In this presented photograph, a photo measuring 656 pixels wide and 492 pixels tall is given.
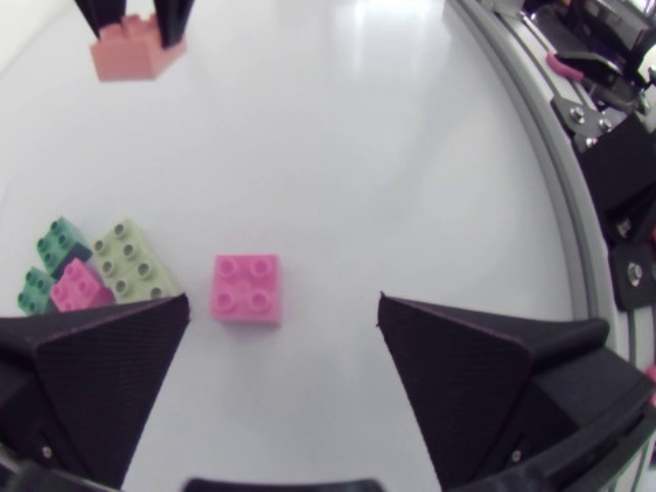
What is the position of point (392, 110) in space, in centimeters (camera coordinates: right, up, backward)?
(5.0, 9.8, -20.9)

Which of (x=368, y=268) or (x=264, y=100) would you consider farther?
(x=264, y=100)

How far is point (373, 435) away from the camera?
0.131m

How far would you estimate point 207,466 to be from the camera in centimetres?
11.9

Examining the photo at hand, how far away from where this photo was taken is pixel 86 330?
46 mm

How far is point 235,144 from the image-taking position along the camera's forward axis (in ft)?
0.633

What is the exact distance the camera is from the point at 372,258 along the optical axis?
0.165m

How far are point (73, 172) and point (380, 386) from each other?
0.268m

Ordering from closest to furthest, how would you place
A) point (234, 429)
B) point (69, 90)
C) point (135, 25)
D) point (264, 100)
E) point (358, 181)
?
point (135, 25) → point (234, 429) → point (358, 181) → point (264, 100) → point (69, 90)

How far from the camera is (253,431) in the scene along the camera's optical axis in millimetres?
129

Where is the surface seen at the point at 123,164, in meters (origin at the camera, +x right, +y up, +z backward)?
(-0.149, 0.059, -0.186)

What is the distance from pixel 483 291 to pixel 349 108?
15.1cm

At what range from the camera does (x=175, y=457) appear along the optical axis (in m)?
0.119

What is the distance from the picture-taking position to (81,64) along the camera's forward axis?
253 mm

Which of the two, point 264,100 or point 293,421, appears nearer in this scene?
point 293,421

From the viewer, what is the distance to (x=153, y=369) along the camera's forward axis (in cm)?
7.4

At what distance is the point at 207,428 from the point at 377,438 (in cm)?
8.4

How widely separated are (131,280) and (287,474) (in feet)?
0.415

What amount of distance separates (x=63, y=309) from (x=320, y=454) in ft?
0.512

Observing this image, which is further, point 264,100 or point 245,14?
point 245,14

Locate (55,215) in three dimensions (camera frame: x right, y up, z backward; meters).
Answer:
(-0.207, 0.020, -0.169)

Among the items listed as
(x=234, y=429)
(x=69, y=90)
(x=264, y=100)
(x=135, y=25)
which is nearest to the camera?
(x=135, y=25)

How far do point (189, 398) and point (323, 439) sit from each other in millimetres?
70
